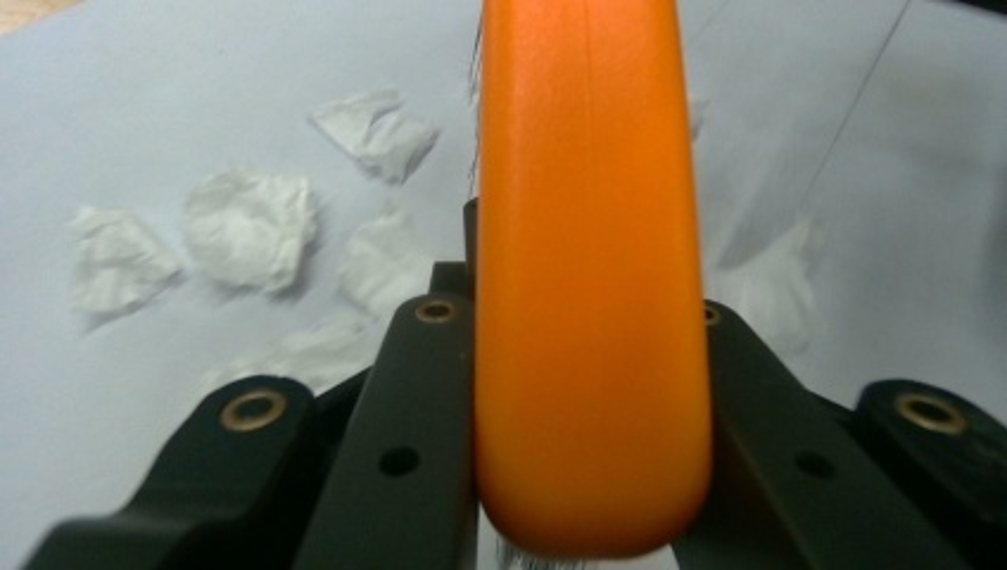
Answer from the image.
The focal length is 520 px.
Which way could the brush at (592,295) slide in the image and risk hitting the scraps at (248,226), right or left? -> left
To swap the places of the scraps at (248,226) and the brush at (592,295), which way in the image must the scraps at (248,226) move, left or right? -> right
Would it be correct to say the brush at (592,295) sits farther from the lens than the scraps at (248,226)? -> no
